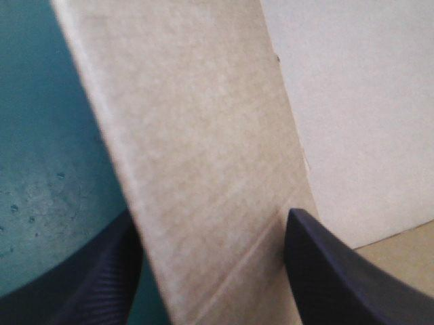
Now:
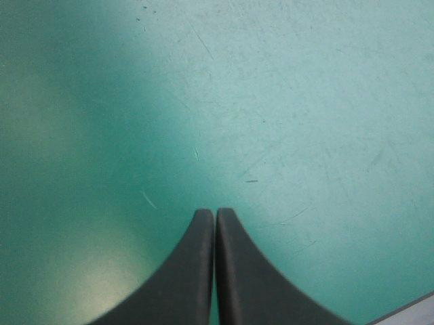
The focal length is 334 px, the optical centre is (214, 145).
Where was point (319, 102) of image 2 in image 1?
out of view
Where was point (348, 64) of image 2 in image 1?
out of view
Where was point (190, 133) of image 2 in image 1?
out of view
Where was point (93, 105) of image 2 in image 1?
out of view
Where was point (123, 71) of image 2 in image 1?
out of view
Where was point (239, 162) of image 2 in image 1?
out of view
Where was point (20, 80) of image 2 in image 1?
out of view
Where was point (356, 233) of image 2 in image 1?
out of view
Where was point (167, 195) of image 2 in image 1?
out of view
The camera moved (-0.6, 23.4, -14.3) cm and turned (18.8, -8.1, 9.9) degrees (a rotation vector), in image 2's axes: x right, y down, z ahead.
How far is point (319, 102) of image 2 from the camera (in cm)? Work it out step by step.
Same point in image 1: out of view, so can't triangulate
Estimated depth ≈ 27.7 cm
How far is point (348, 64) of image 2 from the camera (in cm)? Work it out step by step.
Same point in image 1: out of view, so can't triangulate
Estimated depth ≈ 28.3 cm
